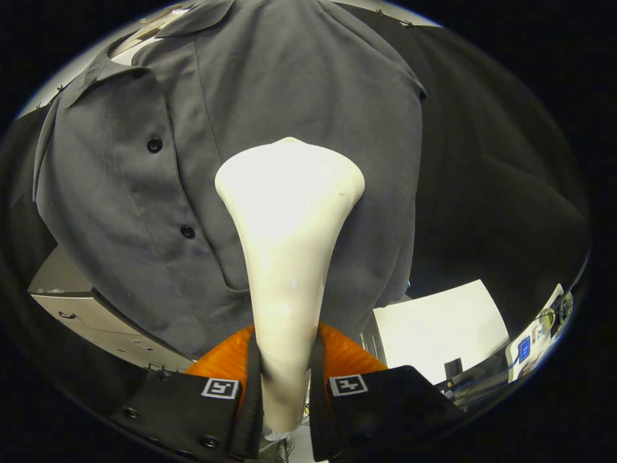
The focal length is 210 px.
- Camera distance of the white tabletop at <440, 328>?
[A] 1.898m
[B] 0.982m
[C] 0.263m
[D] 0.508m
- D
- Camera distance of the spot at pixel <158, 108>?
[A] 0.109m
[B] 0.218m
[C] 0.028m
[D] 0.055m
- A
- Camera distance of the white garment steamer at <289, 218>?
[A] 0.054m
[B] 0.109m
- B
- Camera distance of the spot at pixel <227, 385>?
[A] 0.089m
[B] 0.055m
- B
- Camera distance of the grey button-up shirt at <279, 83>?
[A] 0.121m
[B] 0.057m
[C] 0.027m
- A
